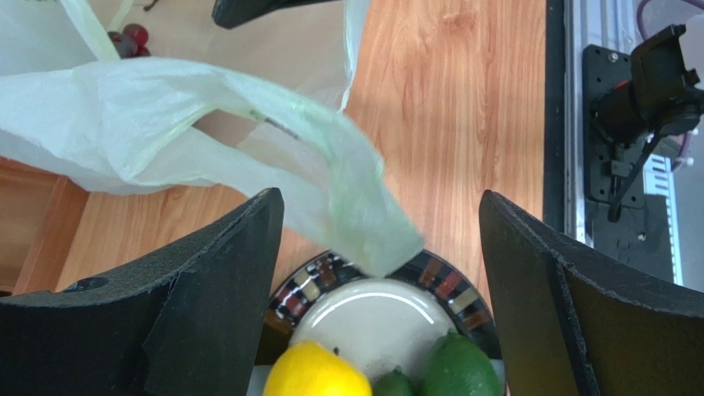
Measured from the gripper's fingertips, the farther of the plate near [374, 317] and the bag near [85, 113] is the plate.
When the yellow lemon near [312, 373] and the wooden compartment box near [3, 205] are compared, the object farther from the robot's fingertips is the wooden compartment box.
